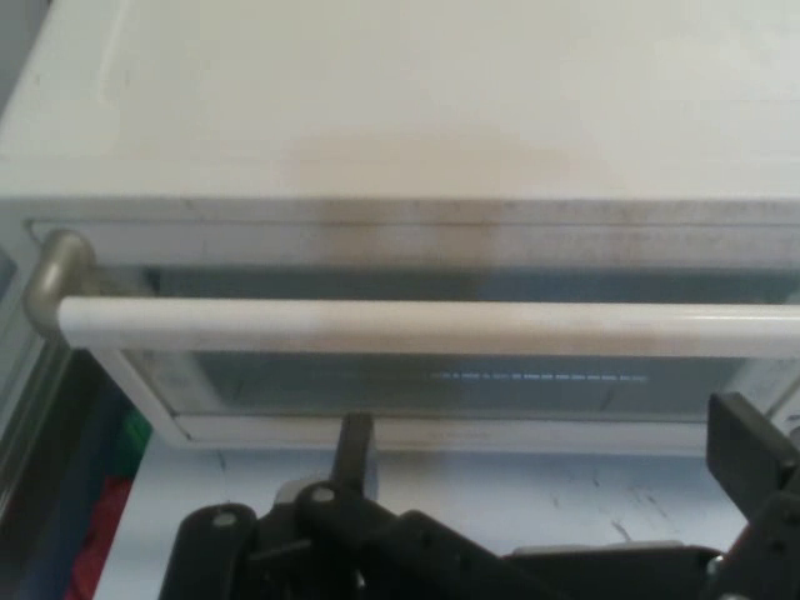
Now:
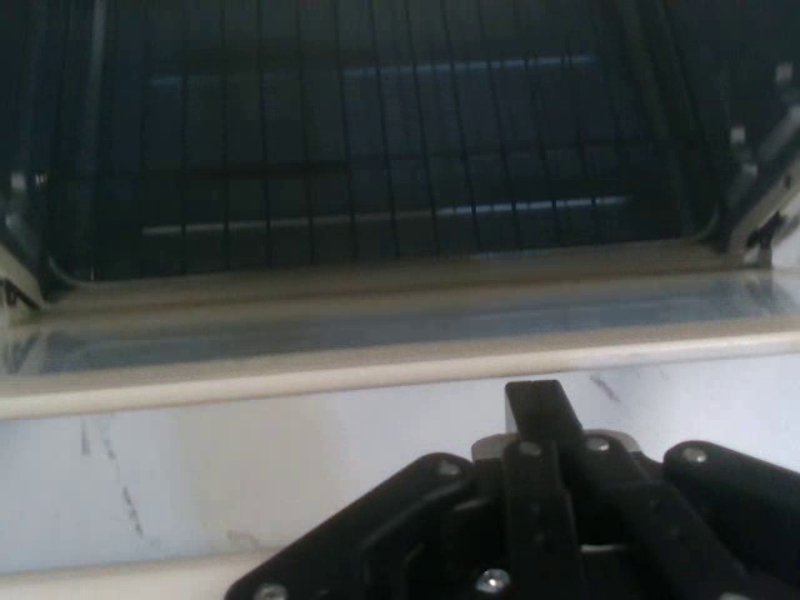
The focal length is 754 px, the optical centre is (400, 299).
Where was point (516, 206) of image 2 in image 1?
[560, 377]
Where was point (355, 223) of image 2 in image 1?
[432, 379]
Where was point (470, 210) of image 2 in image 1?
[523, 377]
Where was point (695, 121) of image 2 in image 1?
hidden
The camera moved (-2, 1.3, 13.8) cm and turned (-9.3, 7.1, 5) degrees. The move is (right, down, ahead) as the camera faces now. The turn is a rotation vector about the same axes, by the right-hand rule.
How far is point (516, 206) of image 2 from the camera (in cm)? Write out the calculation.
In image 1: (560, 377)
Lens distortion: small
With the camera's turn undone = (560, 377) rotated by (9.3, -7.1, -5) degrees = (465, 244)
Parallax in x = 465 - 516 = -51 px
Pixels from centre = 465 - 400 = 65 px
Depth = (focal length * move right - pixels from centre * move ahead) / parallax = (754 * (-2) - 65 * 13.8) / (-51) = (-1508 - 897) / (-51) = -2405 / (-51) = 47.2 cm
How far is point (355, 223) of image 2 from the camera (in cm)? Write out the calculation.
In image 1: (432, 379)
Lens distortion: small
With the camera's turn undone = (432, 379) rotated by (9.3, -7.1, -5) degrees = (340, 257)
Parallax in y = 257 - 223 = 34 px
Pixels from centre = 257 - 299 = -42 px
Depth = (focal length * move down - pixels from centre * move ahead) / parallax = (754 * 1.3 - (-42) * 13.8) / 34 = (980.2 - (-579.6)) / 34 = 1559.8 / 34 = 45.9 cm
